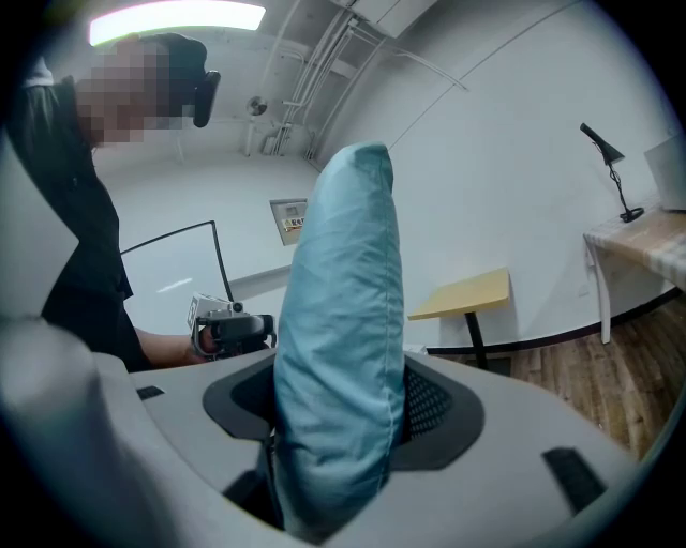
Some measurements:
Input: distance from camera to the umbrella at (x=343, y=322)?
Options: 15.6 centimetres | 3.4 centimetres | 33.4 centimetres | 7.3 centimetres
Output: 7.3 centimetres
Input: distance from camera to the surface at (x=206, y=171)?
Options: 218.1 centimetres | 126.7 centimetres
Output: 126.7 centimetres
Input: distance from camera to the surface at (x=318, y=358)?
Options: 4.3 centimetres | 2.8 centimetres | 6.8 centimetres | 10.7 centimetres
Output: 6.8 centimetres
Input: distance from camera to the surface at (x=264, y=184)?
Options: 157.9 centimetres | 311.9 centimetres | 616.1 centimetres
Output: 157.9 centimetres
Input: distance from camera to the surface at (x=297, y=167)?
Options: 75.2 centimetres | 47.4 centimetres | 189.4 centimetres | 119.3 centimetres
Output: 189.4 centimetres
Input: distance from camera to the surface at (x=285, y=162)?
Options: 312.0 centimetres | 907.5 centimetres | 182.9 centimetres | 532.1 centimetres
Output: 182.9 centimetres
